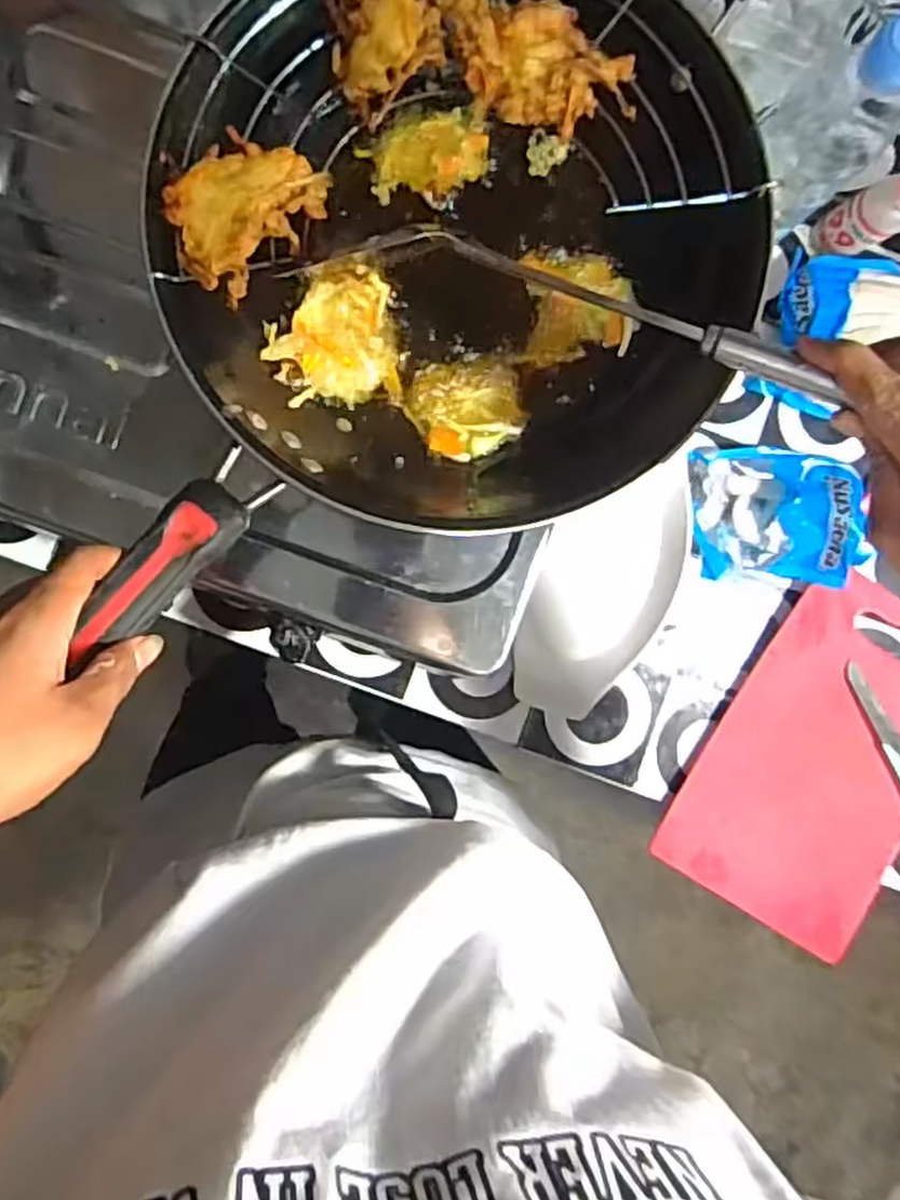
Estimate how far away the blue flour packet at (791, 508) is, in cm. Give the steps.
Opposite edges: (691, 517), (867, 517)
Physical size ≈ 13.9 cm
Size in pixels = 867 - 691 = 176 px
Focal length ≈ 780 px
Depth = focal length · physical size / size in pixels = 780 · 13.9 / 176 = 61.6 cm
